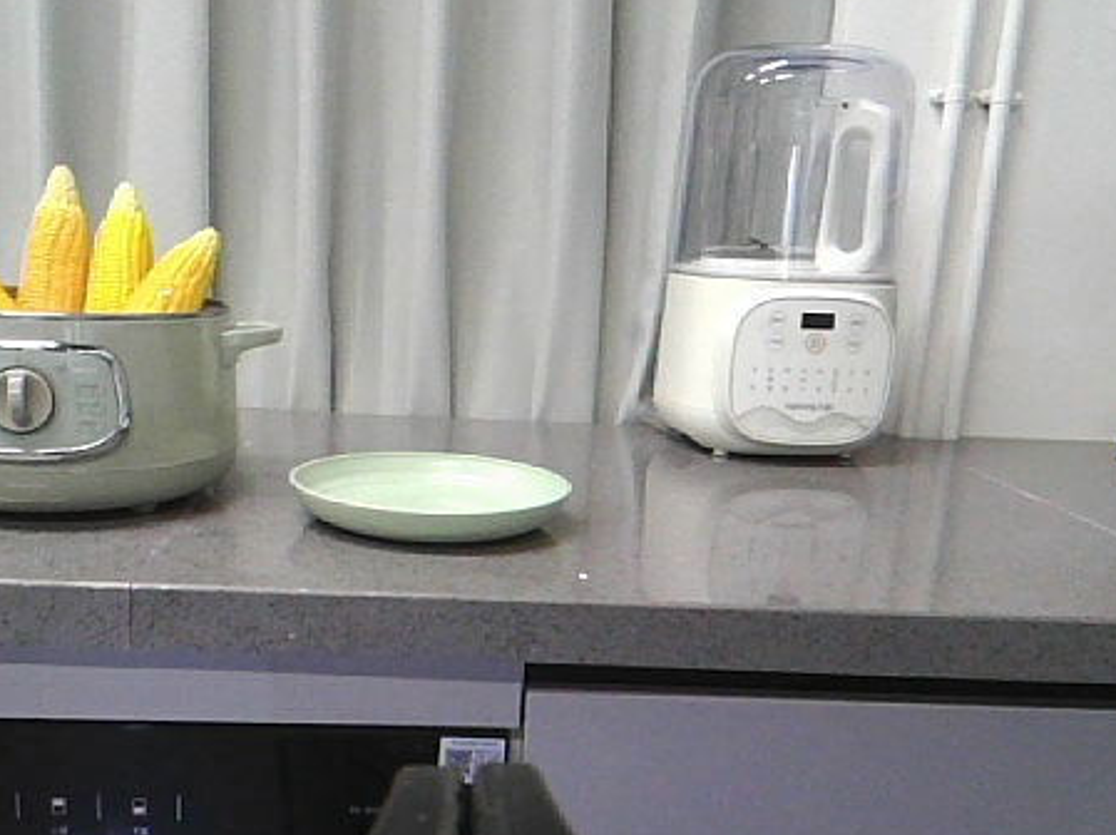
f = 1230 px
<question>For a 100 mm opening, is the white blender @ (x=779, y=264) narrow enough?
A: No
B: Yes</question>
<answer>A</answer>
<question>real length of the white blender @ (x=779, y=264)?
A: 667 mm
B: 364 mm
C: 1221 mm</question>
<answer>B</answer>
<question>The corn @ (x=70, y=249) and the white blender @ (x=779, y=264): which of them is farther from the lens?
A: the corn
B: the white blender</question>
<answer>B</answer>
